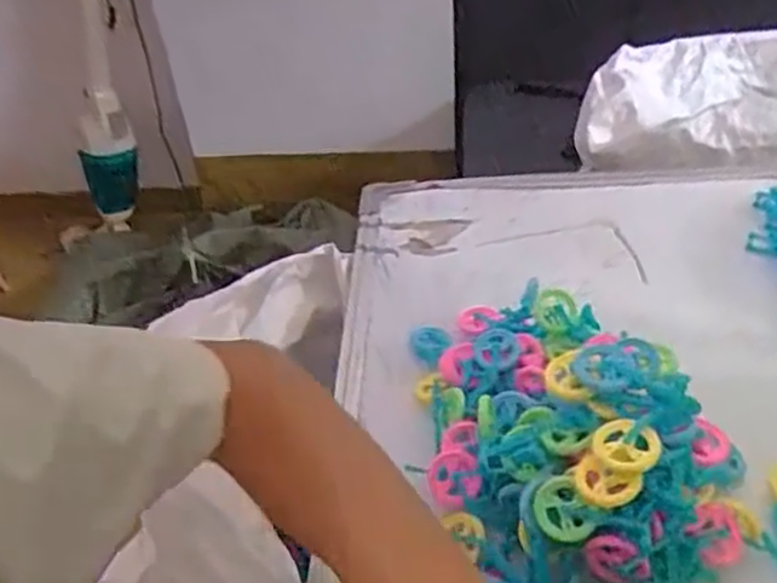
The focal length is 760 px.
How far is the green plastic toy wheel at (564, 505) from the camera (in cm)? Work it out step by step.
Edges: (544, 480), (578, 542)
Real size ≈ 3.4 cm
Apparent size = √((578 − 544)² + (542 − 480)²) = 71 px
Distance from the camera = focal length × real size ÷ apparent size = 760 × 3.4 ÷ 71 = 36.4 cm
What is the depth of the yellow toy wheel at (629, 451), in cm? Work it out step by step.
Edges: (590, 445), (662, 445)
Real size ≈ 3.3 cm
Apparent size = 662 − 590 = 72 px
Distance from the camera = focal length × real size ÷ apparent size = 760 × 3.3 ÷ 72 = 34.8 cm
